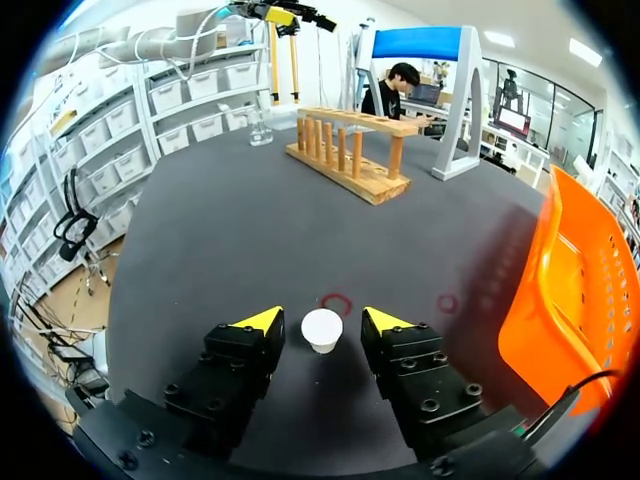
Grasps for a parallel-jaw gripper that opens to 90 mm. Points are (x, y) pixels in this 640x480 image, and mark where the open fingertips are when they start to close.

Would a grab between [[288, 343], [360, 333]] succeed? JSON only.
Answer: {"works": true}

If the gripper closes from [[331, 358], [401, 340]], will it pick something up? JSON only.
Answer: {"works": false, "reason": "finger_hits_object"}

